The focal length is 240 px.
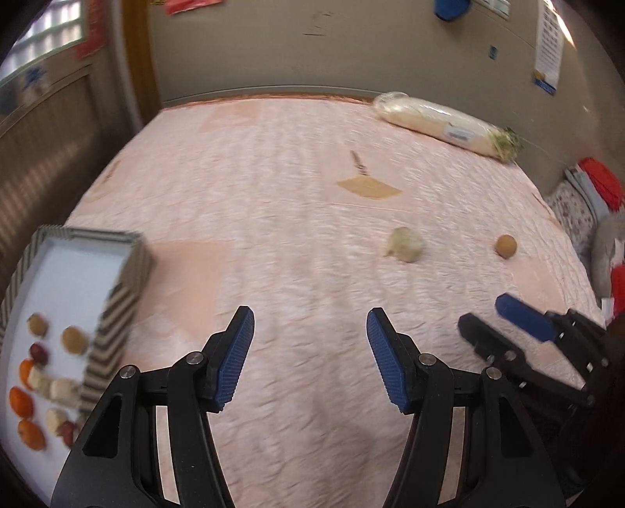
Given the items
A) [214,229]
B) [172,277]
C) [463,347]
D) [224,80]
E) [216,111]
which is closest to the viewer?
[463,347]

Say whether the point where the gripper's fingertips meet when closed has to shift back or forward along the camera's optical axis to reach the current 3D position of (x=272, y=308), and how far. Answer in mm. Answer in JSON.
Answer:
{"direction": "forward", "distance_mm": 40}

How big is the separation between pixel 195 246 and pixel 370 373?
0.177m

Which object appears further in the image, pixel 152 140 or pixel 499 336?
pixel 152 140

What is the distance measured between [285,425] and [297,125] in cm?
39.5

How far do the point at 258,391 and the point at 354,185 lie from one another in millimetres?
229

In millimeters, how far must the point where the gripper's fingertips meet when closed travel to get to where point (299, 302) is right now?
46

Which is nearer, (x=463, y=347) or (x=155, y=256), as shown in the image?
(x=463, y=347)

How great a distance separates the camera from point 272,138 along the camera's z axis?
1.064 feet

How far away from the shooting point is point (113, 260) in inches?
7.13

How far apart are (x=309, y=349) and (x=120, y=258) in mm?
197

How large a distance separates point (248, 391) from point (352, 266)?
126mm

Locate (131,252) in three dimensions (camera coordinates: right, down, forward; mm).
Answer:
(-137, -3, 148)

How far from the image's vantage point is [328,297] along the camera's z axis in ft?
0.587

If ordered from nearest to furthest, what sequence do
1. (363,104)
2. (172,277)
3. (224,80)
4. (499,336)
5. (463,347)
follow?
(499,336) → (463,347) → (172,277) → (363,104) → (224,80)

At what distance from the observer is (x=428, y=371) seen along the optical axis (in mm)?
68

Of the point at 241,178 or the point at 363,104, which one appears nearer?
the point at 241,178

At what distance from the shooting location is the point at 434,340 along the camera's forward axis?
0.524 ft

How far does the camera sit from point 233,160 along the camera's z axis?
0.935 ft

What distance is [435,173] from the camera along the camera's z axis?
0.299m

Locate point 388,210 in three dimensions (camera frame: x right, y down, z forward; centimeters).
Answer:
(8.3, -4.8, 24.2)

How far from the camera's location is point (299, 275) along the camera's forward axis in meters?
0.189

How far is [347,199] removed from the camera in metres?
0.248

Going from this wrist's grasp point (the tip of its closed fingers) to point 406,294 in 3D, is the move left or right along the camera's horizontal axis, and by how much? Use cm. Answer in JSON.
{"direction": "right", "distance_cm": 7.9}

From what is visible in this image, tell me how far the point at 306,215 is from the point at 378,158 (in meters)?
0.159

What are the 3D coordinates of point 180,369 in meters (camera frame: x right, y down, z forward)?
(-0.044, 0.039, 0.067)

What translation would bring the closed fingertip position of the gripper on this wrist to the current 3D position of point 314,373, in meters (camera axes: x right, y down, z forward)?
(0.003, 0.043, 0.014)
